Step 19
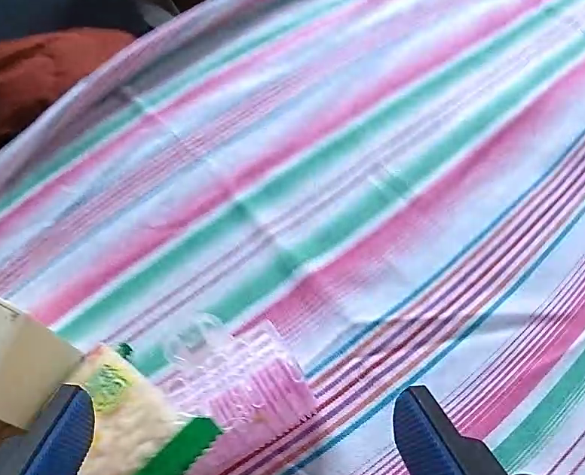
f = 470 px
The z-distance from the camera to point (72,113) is 32cm.
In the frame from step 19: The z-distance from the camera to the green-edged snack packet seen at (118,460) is 12cm.
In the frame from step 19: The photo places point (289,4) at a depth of 38cm.
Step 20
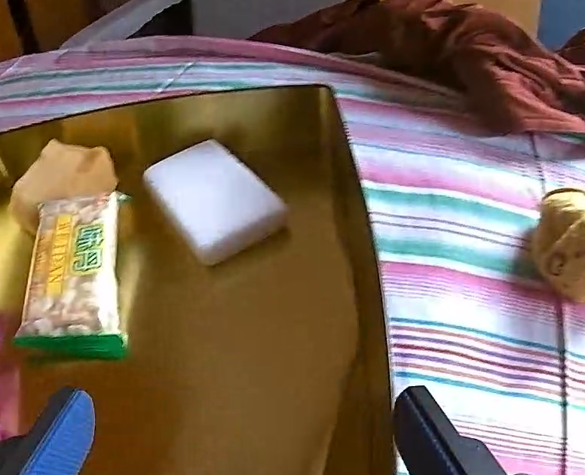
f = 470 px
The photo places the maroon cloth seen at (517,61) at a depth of 34cm.
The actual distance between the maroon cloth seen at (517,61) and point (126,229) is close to 34cm.
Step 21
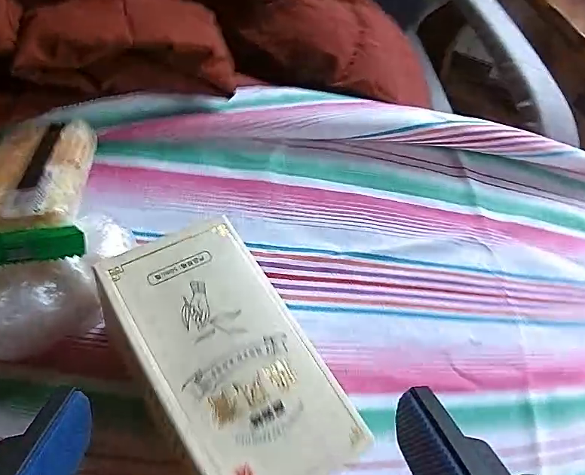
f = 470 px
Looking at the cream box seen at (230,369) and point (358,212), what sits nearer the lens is the cream box seen at (230,369).
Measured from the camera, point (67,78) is 22cm away.
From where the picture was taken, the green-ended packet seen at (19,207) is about 14cm away.
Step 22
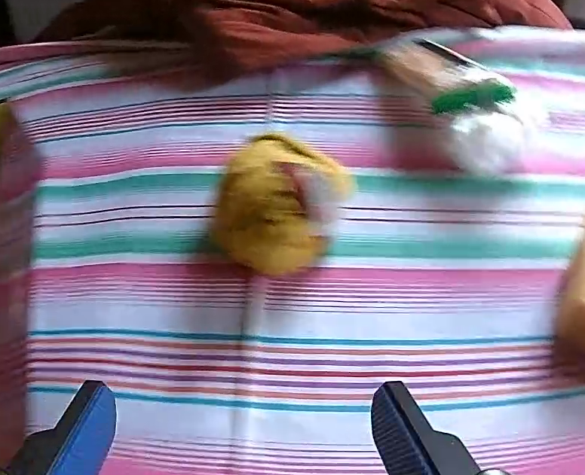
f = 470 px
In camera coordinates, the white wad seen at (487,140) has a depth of 24cm.
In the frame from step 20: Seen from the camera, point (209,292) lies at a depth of 25cm.
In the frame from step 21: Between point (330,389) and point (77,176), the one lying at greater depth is point (77,176).
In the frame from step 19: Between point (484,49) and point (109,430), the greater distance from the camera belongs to point (484,49).
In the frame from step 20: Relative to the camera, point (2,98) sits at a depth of 50cm.
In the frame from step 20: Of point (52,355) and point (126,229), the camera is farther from point (126,229).
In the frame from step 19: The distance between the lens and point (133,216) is 27cm.
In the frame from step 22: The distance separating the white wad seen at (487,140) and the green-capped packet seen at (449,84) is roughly 4cm.
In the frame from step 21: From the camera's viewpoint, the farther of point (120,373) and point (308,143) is point (308,143).
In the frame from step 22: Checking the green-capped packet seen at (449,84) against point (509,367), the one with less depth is point (509,367).
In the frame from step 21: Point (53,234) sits 14cm from the camera.
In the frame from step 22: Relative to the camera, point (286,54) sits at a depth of 30cm.
